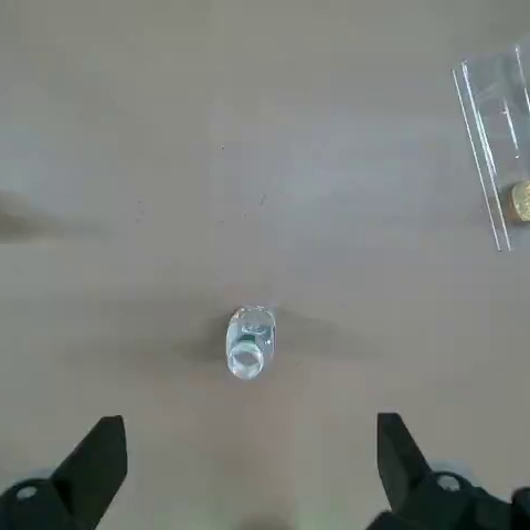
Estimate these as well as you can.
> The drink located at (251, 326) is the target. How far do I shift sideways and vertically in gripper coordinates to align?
left by 2.9 centimetres; down by 7.2 centimetres
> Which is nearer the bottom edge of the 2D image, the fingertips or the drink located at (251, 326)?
the fingertips
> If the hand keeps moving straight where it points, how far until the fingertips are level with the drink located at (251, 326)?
40.7 centimetres
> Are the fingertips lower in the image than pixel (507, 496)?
no
